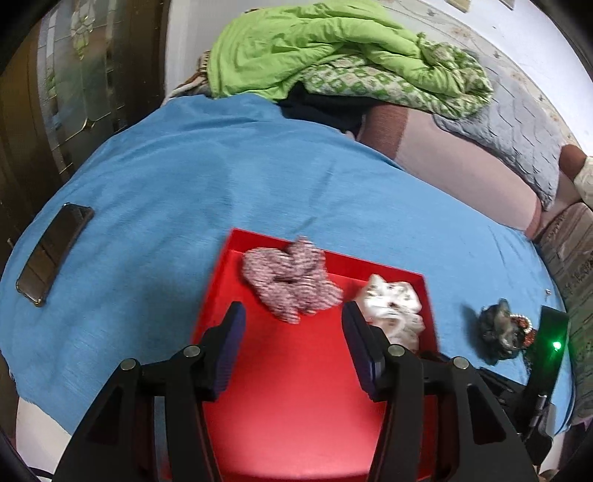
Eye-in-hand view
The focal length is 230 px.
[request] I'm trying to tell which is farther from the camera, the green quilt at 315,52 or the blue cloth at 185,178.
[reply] Probably the green quilt.
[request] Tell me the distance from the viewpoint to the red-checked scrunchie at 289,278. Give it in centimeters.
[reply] Roughly 20.3 cm from the viewpoint.
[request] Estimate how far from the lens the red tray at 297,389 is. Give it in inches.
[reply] The depth is 6.6 in.
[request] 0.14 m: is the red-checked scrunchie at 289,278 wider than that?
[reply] No.
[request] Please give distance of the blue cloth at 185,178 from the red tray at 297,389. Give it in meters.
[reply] Roughly 0.306 m.
